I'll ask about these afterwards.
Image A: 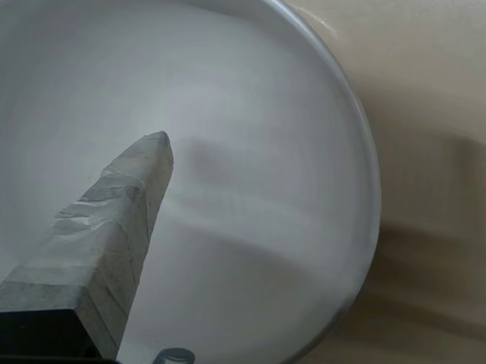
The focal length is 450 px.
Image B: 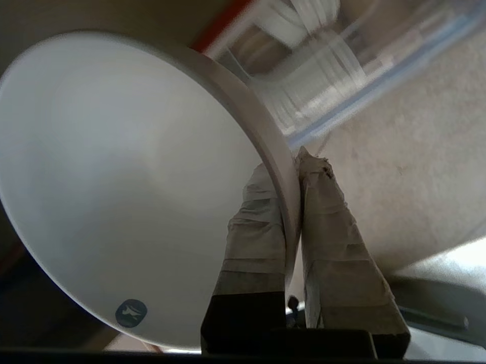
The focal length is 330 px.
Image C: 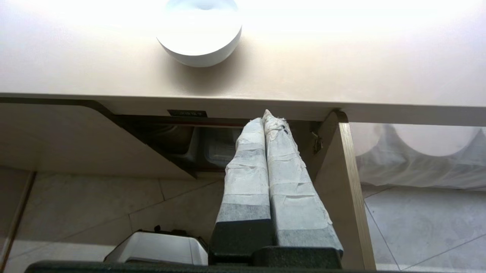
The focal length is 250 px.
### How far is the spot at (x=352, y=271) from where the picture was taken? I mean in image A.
about 11.1 cm

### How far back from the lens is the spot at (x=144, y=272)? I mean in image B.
about 13.3 cm

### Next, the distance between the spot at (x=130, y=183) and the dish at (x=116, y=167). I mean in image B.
about 0.8 cm

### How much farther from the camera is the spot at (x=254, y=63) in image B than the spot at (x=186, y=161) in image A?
22.3 cm

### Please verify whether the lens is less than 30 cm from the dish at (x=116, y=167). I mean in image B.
yes

